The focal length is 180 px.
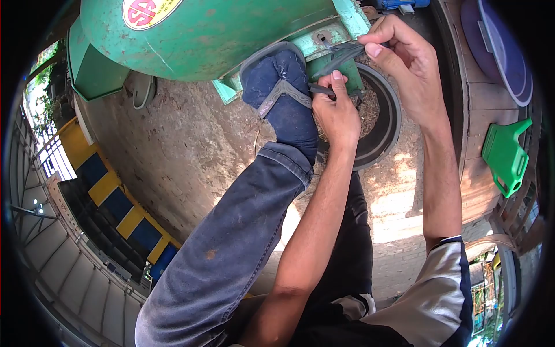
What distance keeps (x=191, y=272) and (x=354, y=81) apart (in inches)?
15.84

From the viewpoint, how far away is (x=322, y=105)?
0.254 meters

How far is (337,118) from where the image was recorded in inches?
9.64

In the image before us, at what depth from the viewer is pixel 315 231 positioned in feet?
0.878

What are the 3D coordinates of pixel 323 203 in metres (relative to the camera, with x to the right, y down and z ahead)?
(0.066, 0.038, 0.267)

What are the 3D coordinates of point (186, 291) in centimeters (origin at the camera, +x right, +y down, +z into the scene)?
(-10.6, 12.8, 15.1)

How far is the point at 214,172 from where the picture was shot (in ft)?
5.170

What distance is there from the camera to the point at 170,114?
1.321 meters

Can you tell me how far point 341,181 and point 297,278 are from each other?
0.587 feet

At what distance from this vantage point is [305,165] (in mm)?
287

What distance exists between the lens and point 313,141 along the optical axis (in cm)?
30.0

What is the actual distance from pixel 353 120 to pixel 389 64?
13.1 centimetres

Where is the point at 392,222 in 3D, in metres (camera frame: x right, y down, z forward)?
(0.988, 0.392, 1.300)

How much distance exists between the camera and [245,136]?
4.078 ft

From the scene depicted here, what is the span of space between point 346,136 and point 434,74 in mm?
163

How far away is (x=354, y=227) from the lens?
58.3cm

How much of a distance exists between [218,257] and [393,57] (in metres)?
0.275

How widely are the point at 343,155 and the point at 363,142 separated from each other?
2.607ft
